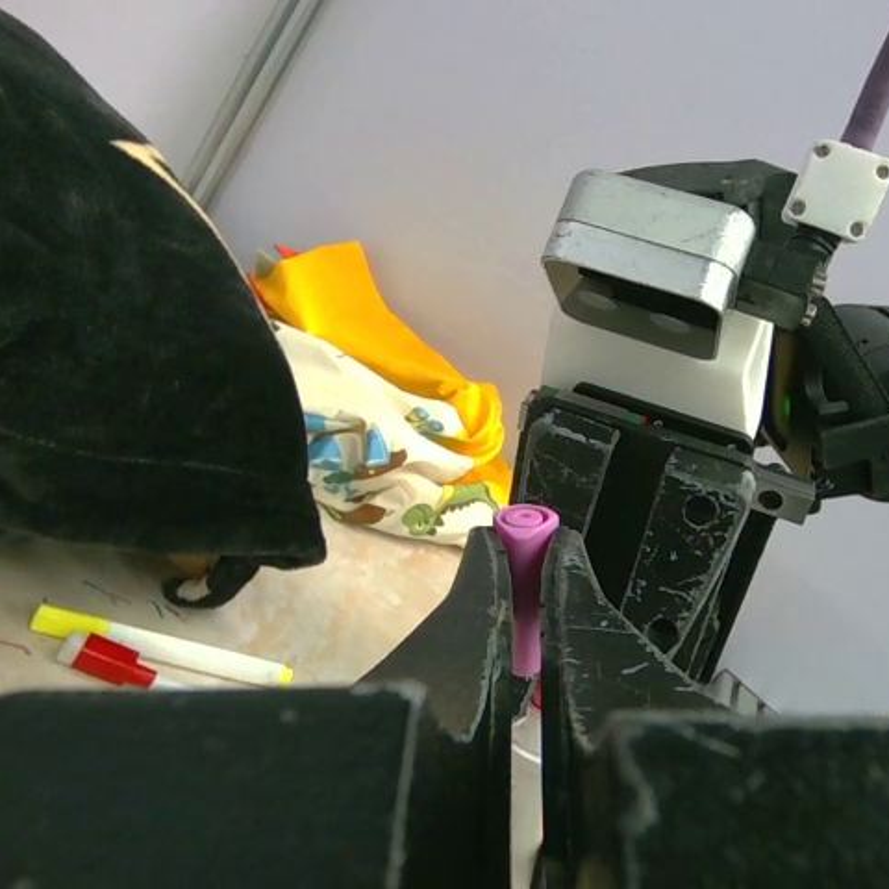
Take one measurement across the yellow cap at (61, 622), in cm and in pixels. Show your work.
Real span: about 3.0 cm
Edge pixels: (34, 616), (104, 634)
Span in the image = sqrt((104 - 34)^2 + (634 - 616)^2) = 72 px
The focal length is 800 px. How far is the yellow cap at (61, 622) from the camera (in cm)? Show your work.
Distance from the camera = focal length * real span / span in the image = 800 * 3.0 / 72 = 33.3 cm
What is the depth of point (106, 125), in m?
0.341
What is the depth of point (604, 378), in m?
0.215
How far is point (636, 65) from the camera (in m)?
0.697
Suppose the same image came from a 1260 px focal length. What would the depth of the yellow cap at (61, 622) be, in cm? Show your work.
Distance from the camera = focal length * real span / span in the image = 1260 * 3.0 / 72 = 52.5 cm
